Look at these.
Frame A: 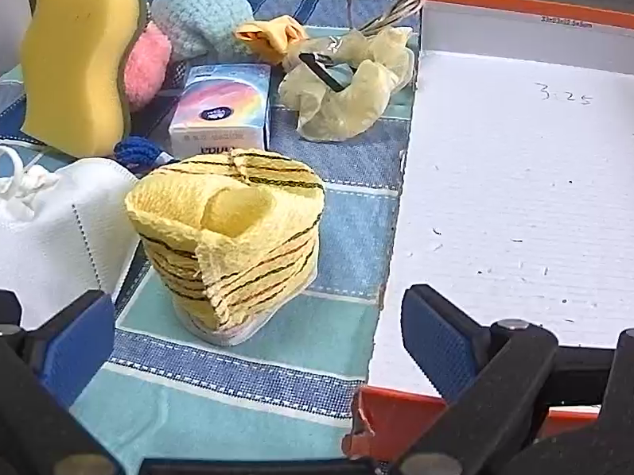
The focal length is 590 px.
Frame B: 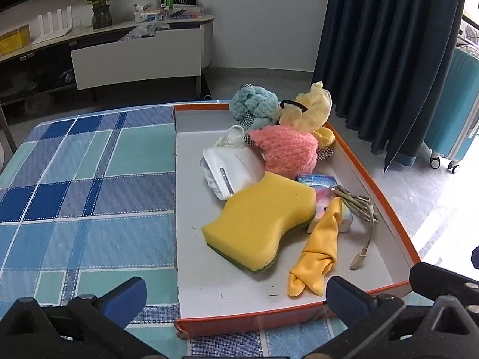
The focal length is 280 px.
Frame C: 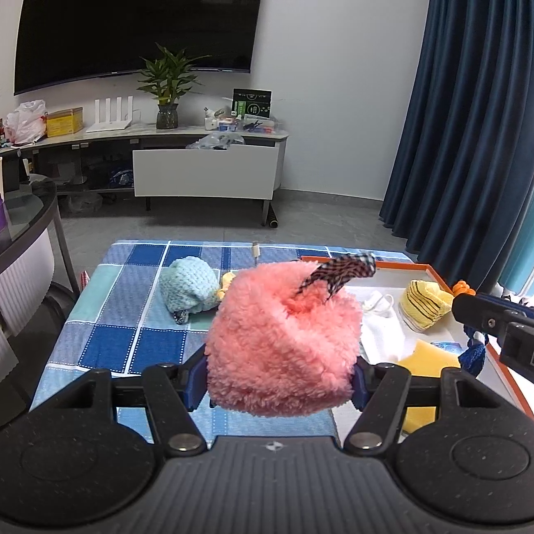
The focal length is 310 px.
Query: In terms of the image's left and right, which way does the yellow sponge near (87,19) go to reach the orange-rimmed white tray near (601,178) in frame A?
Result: Right.
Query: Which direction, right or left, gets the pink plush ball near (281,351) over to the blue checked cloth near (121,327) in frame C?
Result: Left.
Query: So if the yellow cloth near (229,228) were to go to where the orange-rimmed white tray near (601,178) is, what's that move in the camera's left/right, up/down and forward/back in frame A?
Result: 0.175 m right, 0.012 m up, 0.074 m forward.
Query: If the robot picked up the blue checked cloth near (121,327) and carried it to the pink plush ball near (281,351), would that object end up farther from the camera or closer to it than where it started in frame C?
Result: Closer.
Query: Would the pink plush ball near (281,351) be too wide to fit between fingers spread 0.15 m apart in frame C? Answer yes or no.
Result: No.
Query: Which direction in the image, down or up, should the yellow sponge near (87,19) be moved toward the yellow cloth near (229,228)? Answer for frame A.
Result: Down.
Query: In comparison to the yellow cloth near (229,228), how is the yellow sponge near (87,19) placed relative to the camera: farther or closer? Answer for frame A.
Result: Farther.
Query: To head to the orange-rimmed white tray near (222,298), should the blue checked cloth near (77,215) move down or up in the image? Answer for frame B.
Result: Down.
